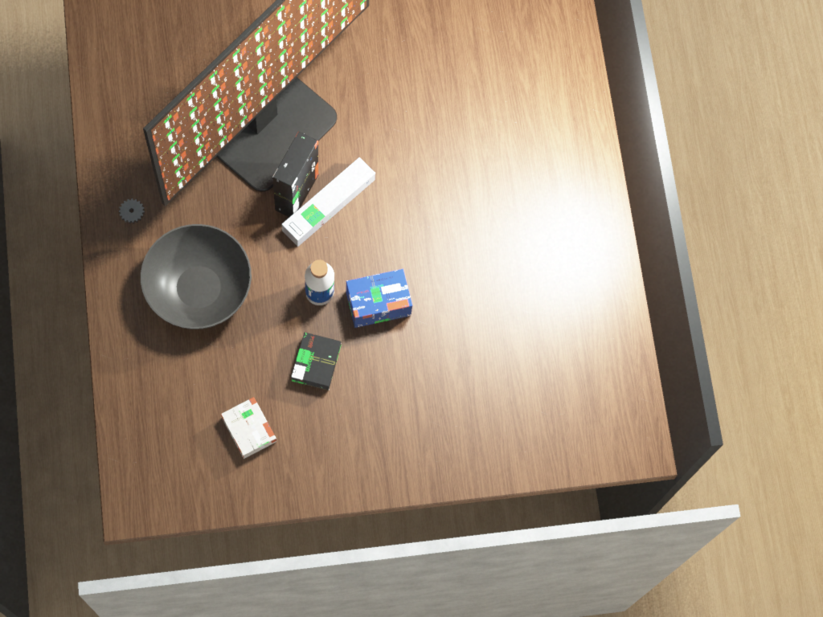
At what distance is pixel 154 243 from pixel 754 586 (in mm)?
1623

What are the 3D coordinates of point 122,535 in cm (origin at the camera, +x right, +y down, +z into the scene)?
(-50.3, 39.5, 300.0)

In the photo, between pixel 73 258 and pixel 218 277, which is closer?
pixel 218 277

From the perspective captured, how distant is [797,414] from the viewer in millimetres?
3982

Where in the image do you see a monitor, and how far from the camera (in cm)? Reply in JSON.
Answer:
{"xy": [250, 99], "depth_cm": 302.9}

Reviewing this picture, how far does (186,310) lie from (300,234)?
0.810ft

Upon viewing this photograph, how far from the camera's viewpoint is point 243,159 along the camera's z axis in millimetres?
3212

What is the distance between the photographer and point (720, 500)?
12.837 ft

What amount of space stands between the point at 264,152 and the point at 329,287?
322 mm

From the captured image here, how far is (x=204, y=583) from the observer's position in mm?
2713

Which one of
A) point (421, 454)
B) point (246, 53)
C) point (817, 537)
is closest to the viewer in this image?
point (246, 53)

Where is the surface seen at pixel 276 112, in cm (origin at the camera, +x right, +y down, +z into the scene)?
(-25.2, -36.8, 322.7)

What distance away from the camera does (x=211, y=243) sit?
3138mm

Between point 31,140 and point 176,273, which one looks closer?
point 176,273

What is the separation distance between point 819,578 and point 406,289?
53.71 inches

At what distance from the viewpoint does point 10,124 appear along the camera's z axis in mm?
4107

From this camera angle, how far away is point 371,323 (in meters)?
3.132

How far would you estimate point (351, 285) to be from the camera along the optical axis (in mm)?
3094
